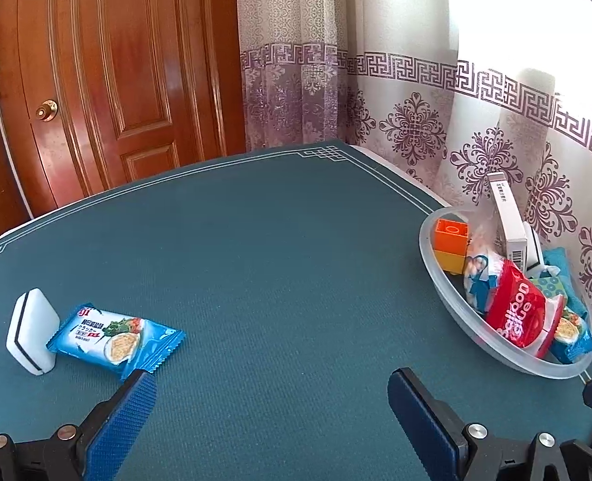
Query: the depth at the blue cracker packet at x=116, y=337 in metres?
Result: 0.162
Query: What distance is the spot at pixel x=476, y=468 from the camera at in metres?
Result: 0.043
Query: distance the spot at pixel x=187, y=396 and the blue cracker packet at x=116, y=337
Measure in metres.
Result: 0.067
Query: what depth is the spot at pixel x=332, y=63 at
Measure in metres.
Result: 0.481
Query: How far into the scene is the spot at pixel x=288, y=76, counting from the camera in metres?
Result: 0.503
